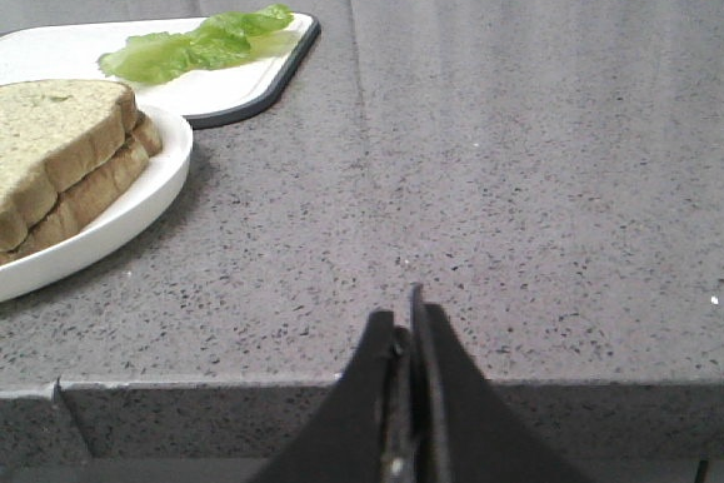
Carrying the lettuce to the bread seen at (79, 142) means a horizontal move to the left in the frame.
the depth move for the bread to reach the lettuce, relative to the camera, is farther
In order to be centred horizontally, the plate seen at (151, 194) would have to be shifted to the right.
the depth move for the lettuce to reach the plate seen at (151, 194), relative to the camera, is closer
